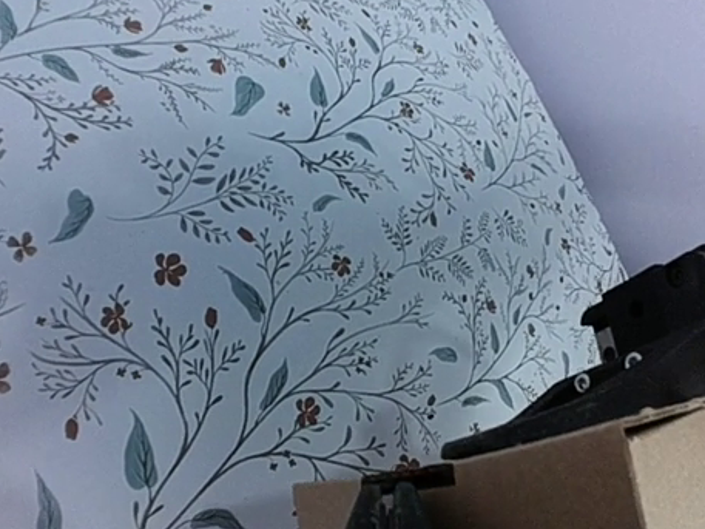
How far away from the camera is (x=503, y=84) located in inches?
21.64

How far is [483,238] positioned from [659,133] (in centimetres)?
36.1

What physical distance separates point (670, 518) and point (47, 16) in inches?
12.13

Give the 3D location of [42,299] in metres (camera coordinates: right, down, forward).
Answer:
(-0.126, 0.016, 0.188)

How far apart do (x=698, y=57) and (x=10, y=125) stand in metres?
0.69

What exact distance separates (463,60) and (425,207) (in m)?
0.22

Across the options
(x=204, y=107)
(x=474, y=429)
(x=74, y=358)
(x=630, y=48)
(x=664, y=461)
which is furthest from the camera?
(x=630, y=48)

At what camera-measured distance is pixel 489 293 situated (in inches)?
15.44

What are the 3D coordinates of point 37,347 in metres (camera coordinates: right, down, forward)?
(-0.124, 0.034, 0.181)

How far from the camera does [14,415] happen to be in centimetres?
16.7

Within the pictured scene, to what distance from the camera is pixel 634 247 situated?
2.116 feet

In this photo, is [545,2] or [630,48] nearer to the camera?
[630,48]

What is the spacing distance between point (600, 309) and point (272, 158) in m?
0.20

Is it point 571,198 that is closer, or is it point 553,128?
point 571,198

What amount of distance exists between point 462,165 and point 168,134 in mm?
255

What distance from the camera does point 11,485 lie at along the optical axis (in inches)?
6.17

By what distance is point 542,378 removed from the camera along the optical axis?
406 mm

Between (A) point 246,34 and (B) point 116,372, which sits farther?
(A) point 246,34

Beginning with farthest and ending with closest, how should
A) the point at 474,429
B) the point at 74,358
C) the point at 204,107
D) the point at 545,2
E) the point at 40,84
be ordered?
the point at 545,2 > the point at 474,429 > the point at 204,107 > the point at 40,84 > the point at 74,358

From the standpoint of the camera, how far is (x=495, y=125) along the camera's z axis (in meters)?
0.50

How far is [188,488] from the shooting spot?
0.667ft

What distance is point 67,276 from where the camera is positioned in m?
0.20

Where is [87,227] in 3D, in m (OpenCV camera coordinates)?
(-0.116, -0.015, 0.211)
